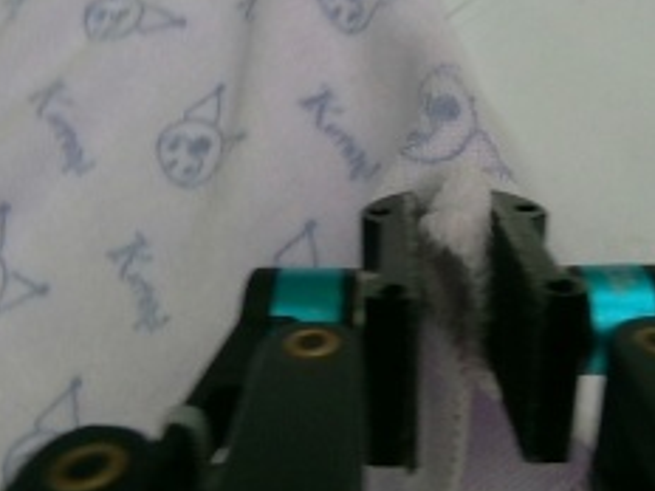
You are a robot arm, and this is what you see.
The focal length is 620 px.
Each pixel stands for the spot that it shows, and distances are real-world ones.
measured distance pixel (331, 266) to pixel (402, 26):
6.5 centimetres
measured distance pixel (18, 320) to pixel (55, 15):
9.2 centimetres
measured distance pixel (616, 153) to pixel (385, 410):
9.4 centimetres
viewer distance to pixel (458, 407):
9.7 centimetres
